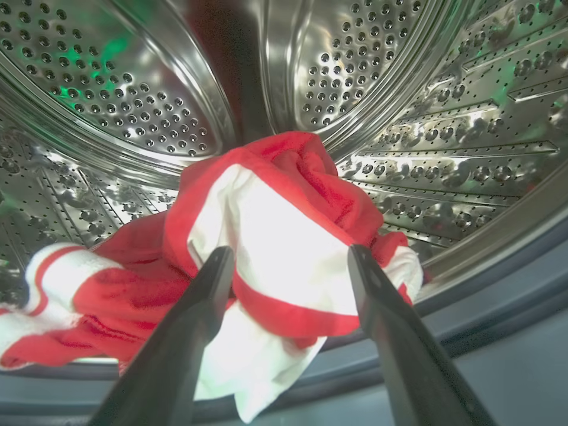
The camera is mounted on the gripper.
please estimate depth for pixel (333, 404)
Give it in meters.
About 0.15 meters
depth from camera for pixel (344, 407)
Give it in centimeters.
About 15 centimeters
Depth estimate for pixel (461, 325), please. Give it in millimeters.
About 134 millimeters
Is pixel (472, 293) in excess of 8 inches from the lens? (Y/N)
N
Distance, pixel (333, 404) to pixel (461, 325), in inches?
About 3 inches
